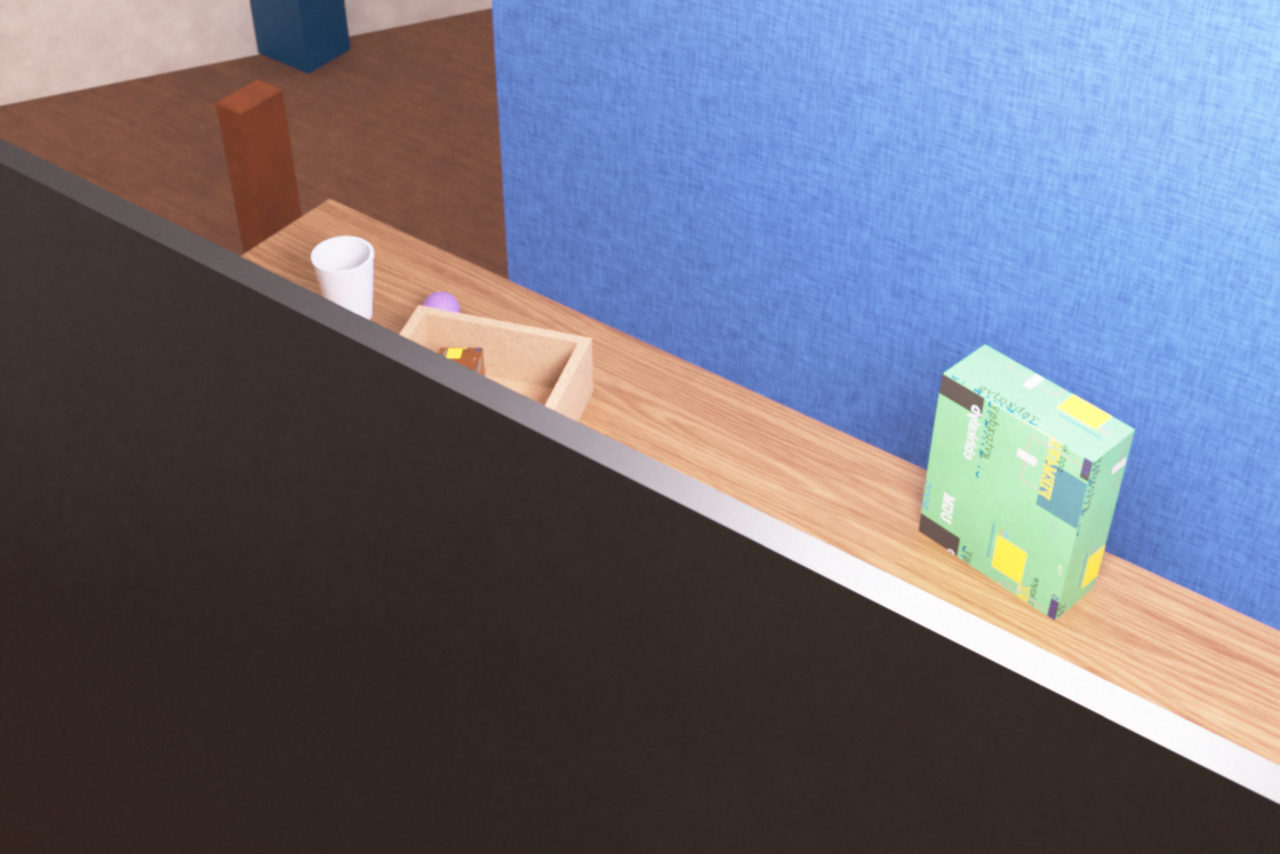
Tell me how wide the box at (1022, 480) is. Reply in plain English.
My estimate is 19 cm.
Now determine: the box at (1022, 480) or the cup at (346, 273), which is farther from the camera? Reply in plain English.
The cup.
